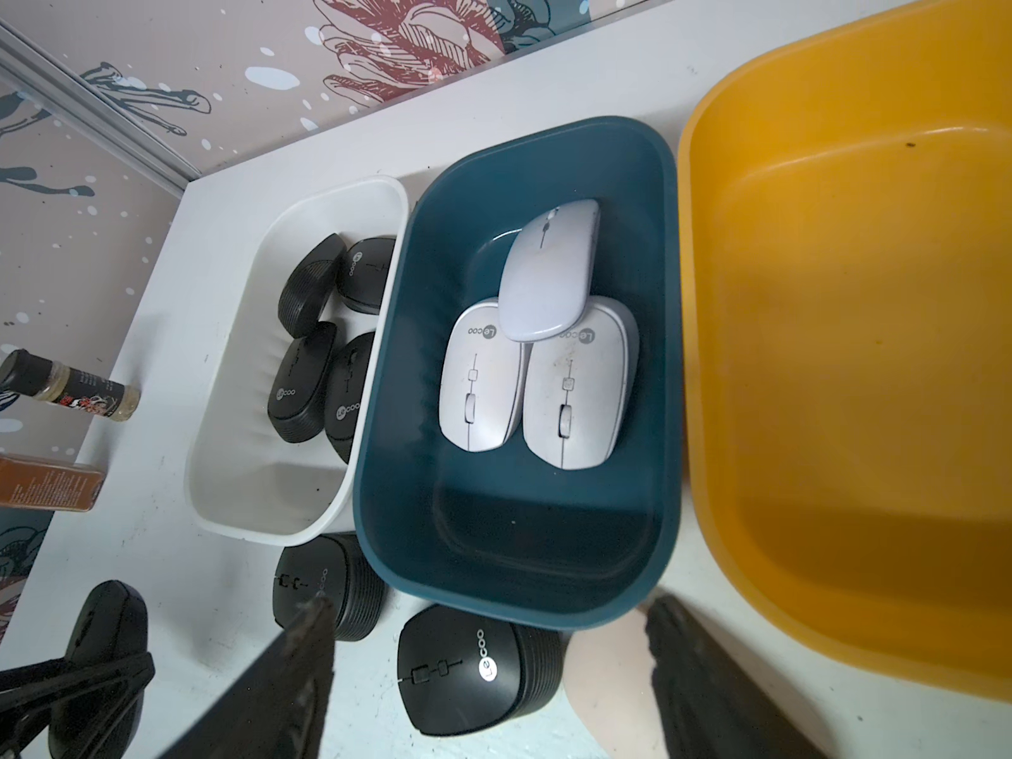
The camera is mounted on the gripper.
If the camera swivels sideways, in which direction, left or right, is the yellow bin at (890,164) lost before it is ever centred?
left
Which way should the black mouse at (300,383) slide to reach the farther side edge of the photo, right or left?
right
